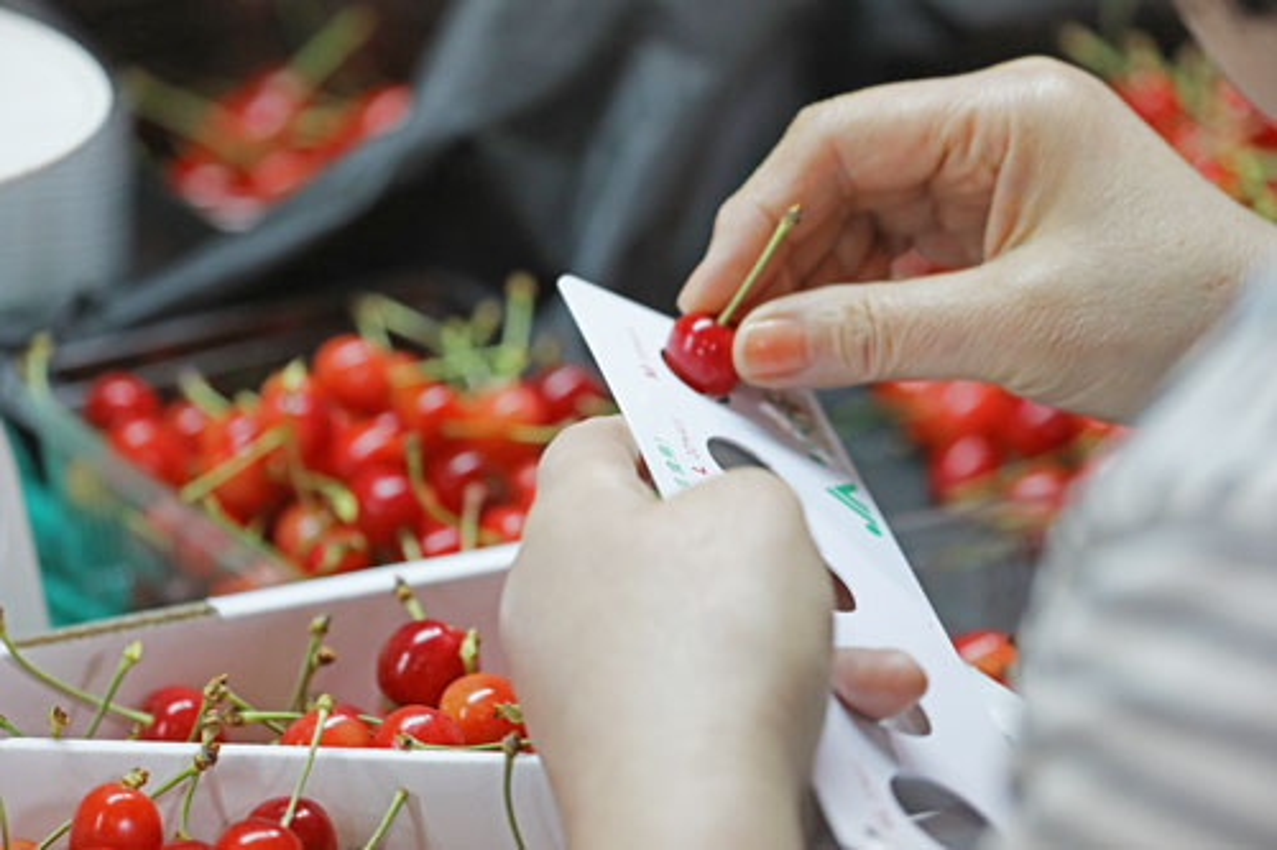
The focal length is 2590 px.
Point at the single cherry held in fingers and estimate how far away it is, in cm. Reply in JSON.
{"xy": [718, 335], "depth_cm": 66.2}
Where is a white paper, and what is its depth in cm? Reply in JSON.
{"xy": [846, 555], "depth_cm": 60.3}
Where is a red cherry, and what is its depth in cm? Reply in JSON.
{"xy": [420, 662], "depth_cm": 66.3}
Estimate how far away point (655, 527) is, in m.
0.54
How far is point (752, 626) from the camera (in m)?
0.52
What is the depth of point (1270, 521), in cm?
42.0
